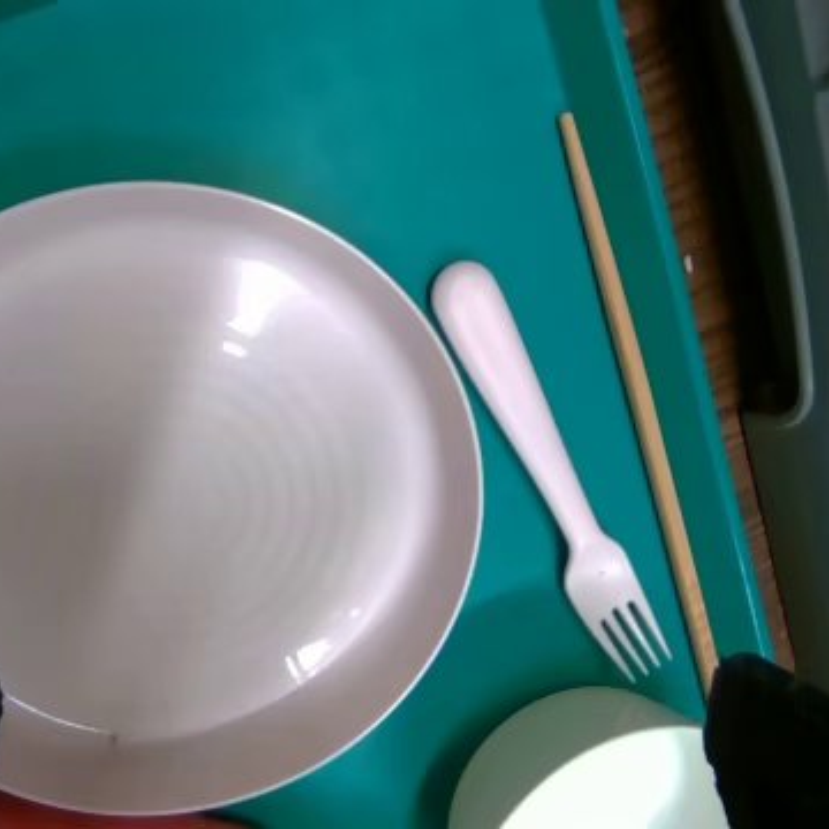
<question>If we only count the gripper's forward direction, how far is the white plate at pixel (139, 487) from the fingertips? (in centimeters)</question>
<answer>roughly 12.2 centimeters</answer>
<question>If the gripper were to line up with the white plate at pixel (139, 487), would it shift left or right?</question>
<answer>left</answer>
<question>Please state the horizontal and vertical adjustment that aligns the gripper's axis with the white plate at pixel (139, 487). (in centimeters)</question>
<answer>6.4 centimeters left and 4.6 centimeters down</answer>
